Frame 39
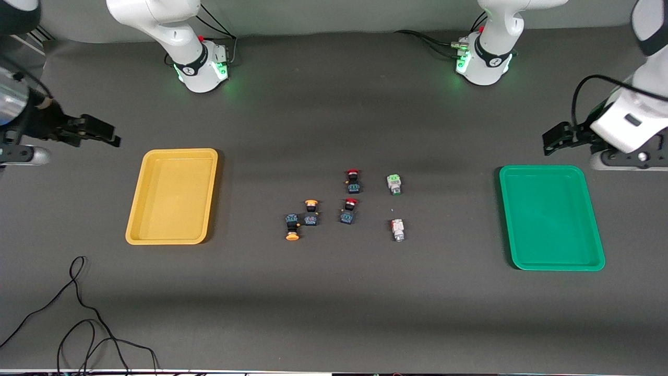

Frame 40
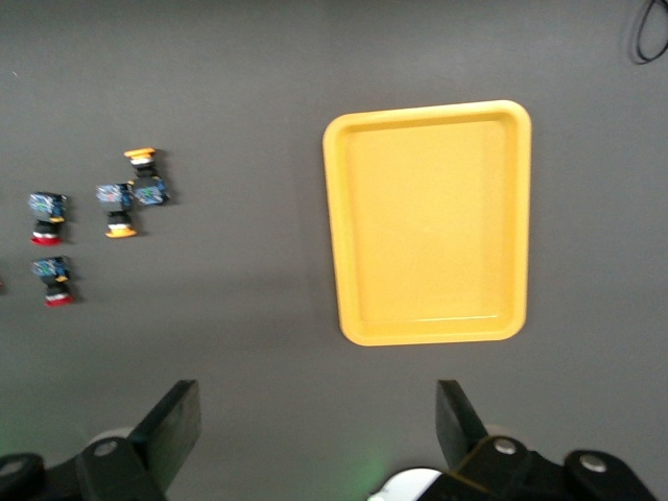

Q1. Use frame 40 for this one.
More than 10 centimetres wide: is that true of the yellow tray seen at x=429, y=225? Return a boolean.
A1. True

